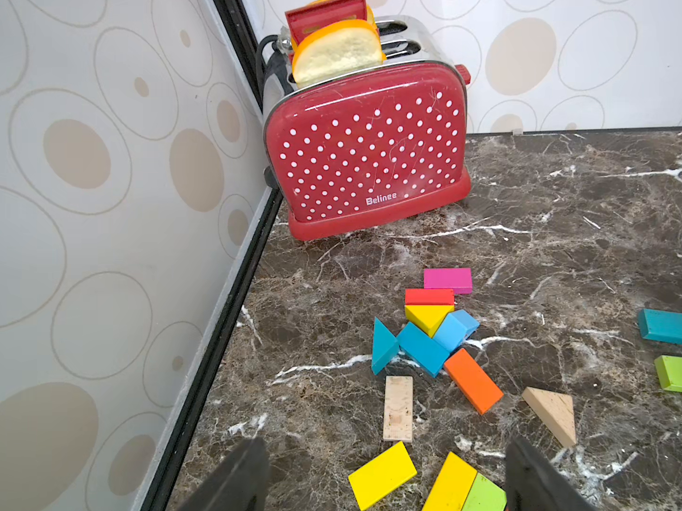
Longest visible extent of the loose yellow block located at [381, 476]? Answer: 6 centimetres
